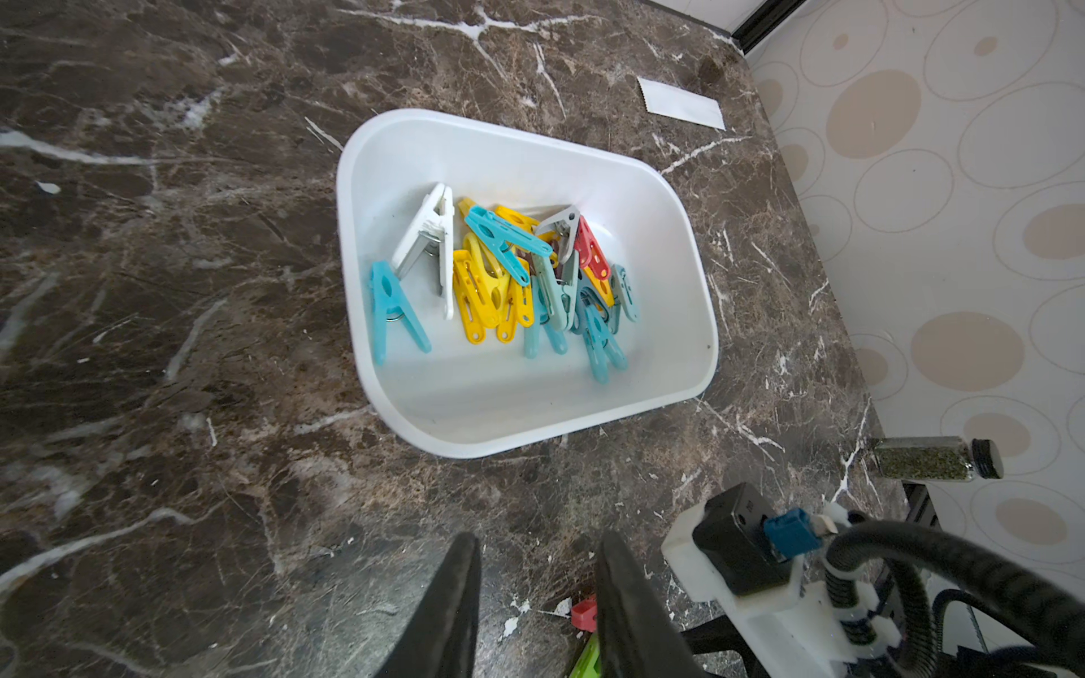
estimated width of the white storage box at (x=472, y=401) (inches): 6.4
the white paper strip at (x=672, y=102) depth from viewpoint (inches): 17.5
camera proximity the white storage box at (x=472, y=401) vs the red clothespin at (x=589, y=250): white storage box
